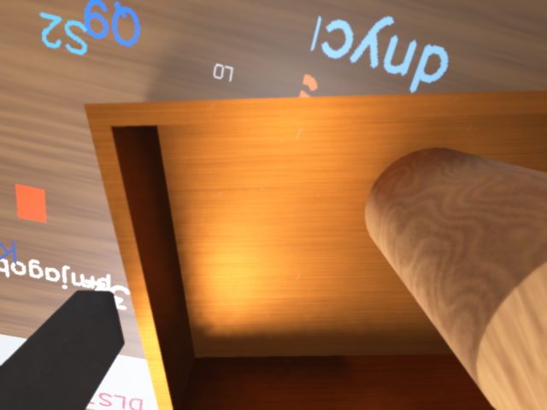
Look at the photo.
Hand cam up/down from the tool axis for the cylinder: up
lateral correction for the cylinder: right
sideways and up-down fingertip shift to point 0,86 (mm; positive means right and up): -88, 66
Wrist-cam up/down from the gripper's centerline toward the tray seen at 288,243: up
